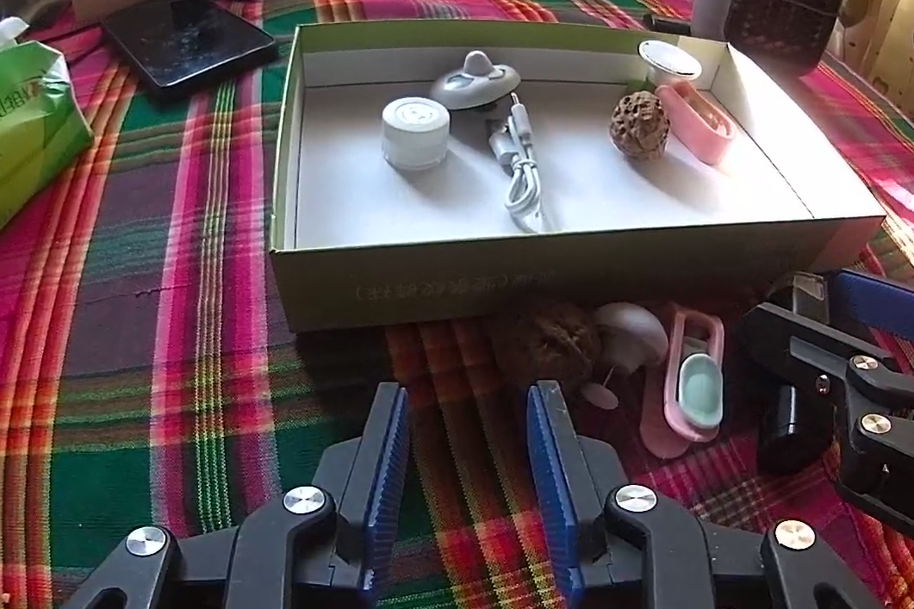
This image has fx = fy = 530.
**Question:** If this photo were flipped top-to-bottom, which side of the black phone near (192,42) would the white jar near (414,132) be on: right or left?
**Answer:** right

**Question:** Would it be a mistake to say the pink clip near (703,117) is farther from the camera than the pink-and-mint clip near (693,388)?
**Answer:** no

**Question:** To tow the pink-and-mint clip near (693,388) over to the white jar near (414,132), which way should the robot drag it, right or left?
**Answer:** left

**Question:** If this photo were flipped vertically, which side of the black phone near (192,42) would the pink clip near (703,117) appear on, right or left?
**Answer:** right

